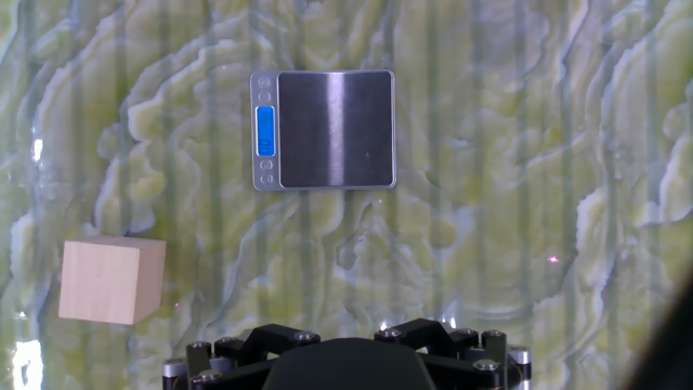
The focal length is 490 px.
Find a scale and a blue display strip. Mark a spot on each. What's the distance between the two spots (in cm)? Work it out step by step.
Scale: pixel (323, 112), depth ≈ 43.0 cm
Blue display strip: pixel (265, 112), depth ≈ 43.3 cm
Gap across the image ≈ 5.1 cm
Depth gap = 43.3 - 43.0 = 0.3 cm
Total distance = sqrt(gap across the image^2 + depth gap^2) = sqrt(5.1^2 + 0.3^2) = 5.1 cm
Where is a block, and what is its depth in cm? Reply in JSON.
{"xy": [112, 264], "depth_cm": 38.5}
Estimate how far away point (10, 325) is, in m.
0.443
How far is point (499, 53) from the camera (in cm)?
44.6
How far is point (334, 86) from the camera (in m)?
0.430
